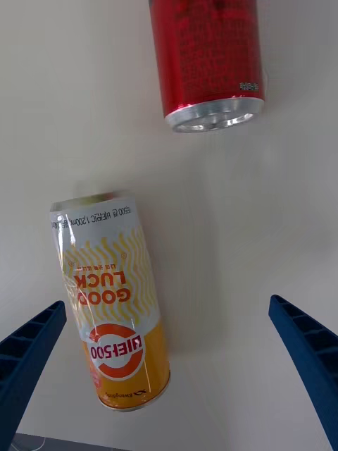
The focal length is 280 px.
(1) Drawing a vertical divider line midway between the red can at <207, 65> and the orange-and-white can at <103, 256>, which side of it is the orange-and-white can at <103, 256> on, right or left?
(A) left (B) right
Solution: A
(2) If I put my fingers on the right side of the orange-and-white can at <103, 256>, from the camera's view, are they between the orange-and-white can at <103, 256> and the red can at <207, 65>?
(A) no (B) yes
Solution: B
